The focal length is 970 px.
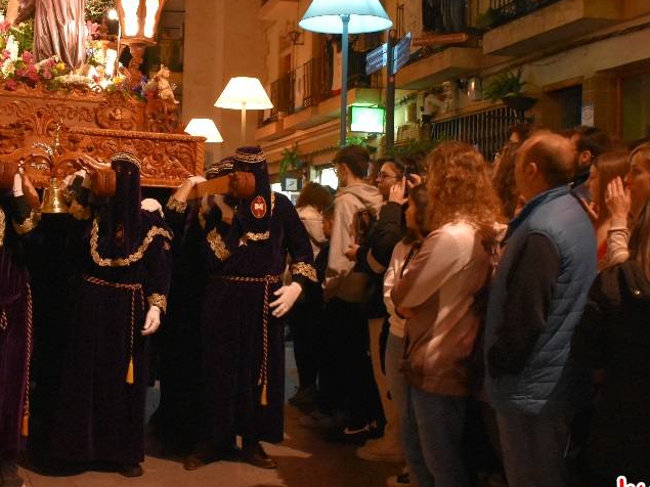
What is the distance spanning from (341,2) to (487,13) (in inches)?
218

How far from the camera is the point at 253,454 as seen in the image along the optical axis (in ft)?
19.8

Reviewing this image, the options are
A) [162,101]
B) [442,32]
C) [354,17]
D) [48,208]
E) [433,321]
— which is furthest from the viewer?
[442,32]

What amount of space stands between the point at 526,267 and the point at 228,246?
2.75 m

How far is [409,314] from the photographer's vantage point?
4.34m

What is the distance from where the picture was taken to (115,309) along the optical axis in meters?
5.75

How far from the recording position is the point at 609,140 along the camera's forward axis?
5444 mm

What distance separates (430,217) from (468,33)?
34.7ft

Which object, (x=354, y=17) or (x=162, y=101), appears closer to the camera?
(x=162, y=101)

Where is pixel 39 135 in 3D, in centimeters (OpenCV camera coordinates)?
(-200, -75, 661)

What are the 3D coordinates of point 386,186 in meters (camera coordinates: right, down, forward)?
(0.41, -0.38, 6.49)

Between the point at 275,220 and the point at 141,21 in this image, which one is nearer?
the point at 275,220

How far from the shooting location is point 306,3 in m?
23.3

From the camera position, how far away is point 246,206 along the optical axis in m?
6.07

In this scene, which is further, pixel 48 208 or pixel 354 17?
pixel 354 17

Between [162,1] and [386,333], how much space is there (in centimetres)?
328

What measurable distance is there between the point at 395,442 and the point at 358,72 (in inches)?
536

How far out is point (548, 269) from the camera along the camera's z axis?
3.64m

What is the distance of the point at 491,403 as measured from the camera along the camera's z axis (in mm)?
3850

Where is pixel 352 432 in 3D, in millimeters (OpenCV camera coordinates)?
(184, 1297, 6781)

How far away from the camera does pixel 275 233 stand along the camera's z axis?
616cm

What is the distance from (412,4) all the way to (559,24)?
5.36 metres

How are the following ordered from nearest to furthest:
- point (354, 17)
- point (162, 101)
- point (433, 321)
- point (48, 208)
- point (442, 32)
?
point (433, 321) < point (48, 208) < point (162, 101) < point (354, 17) < point (442, 32)
